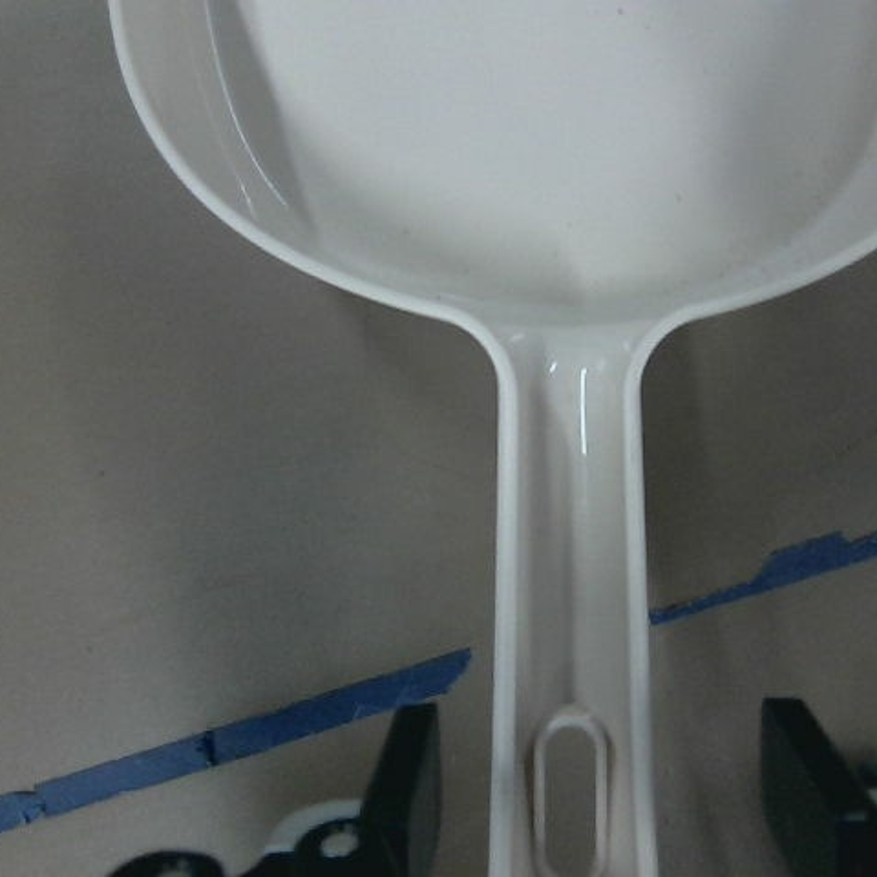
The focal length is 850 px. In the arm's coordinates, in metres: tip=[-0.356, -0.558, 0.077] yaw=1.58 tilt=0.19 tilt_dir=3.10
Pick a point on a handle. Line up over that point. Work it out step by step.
Handle: pixel (570, 543)
Going straight down, the gripper lands at: (597, 739)
Gap right in the image ≈ -0.004 m
Gap up in the image ≈ 0.038 m
Image right, in the arm's axes = (cos(yaw), sin(yaw)) = (cos(1.58), sin(1.58)) = (-0.009, 1.000)
Image up, in the arm's axes = (-sin(yaw), cos(yaw)) = (-1.000, -0.009)
Move = gap right · image right + gap up · image up = -0.004 · (-0.009, 1.000) + 0.038 · (-1.000, -0.009) = (-0.038, -0.004) m
Goal = tip + move = (-0.356, -0.558) + (-0.038, -0.004) = (-0.394, -0.562) m
Distance to move = √((-0.038)² + (-0.004)²) = 0.038 m
Already lined up (within 0.02 m)? 0.038 ≥ 0.02, so no
